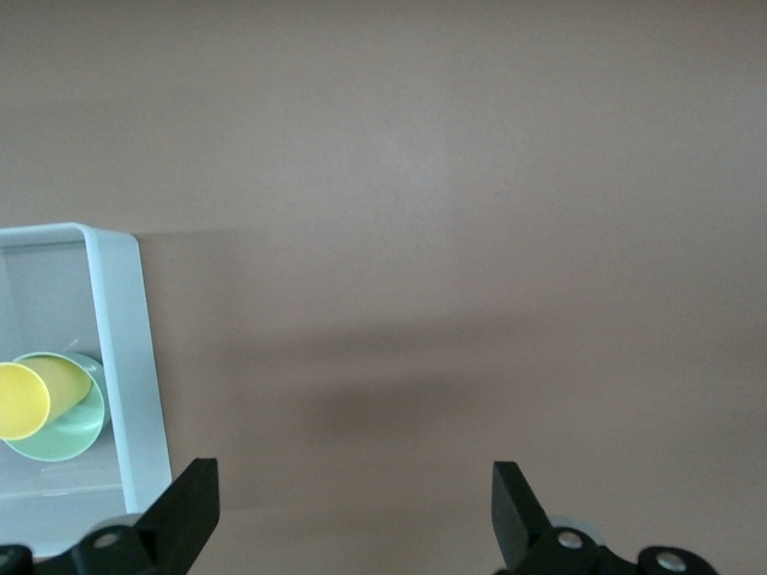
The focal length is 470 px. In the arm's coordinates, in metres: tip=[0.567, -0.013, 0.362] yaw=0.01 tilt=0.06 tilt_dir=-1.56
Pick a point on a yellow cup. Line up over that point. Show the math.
Yellow cup: at (41, 386)
Going straight down, the gripper lands at: (378, 299)
Offset right in the image: about -0.328 m
Offset up in the image: about -0.064 m
Image right, in the arm's axes = (cos(yaw), sin(yaw)) = (cos(0.01), sin(0.01)) = (1.000, 0.010)
Image up, in the arm's axes = (-sin(yaw), cos(yaw)) = (-0.010, 1.000)
Move = offset right * image right + offset up * image up = -0.328 * (1.000, 0.010) + (-0.064) * (-0.010, 1.000) = (-0.327, -0.067) m
New position = tip + move = (0.567, -0.013) + (-0.327, -0.067) = (0.240, -0.080) m
Length of the move = sqrt((-0.327)^2 + (-0.067)^2) = 0.334 m
Already lined up (within 0.02 m)? 0.334 >= 0.02, so no
